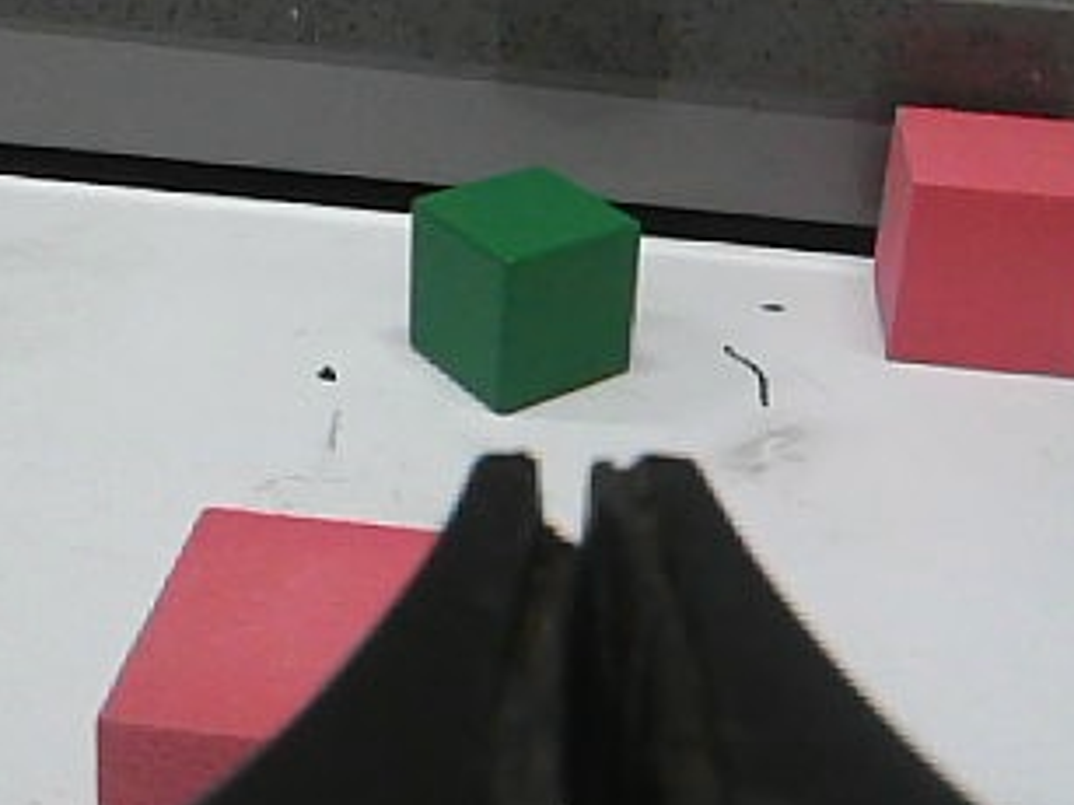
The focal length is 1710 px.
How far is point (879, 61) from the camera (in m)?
0.557
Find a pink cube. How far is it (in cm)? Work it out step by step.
Position in the image: (1002, 204)
Edge pixels: (983, 364), (1008, 117)
Span in the image = sqrt((1008 - 983)**2 + (364 - 117)**2) = 248 px
Real span ~ 7.9 cm
Distance from the camera = focal length * real span / span in the image = 1710 * 7.9 / 248 = 54.5 cm
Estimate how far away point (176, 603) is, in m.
0.304
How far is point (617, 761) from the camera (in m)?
0.100
